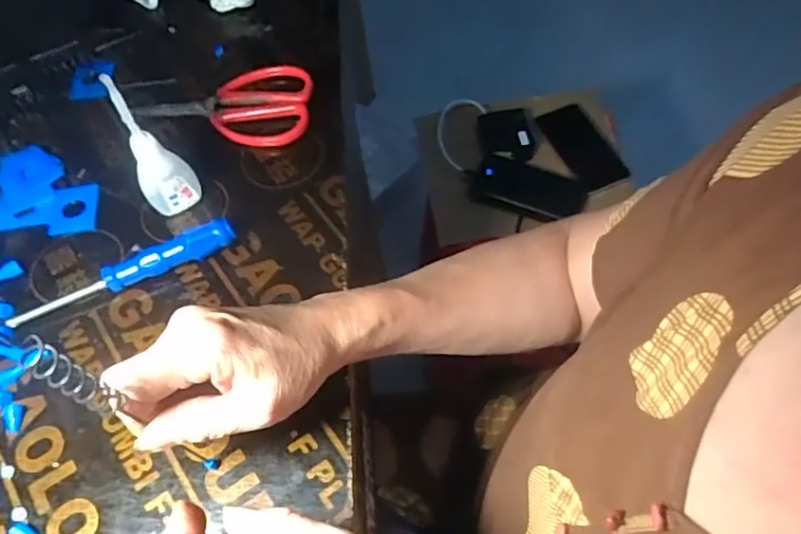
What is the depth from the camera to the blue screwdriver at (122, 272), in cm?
38.9
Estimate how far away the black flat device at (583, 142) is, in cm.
88.2
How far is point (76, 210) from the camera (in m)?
0.427
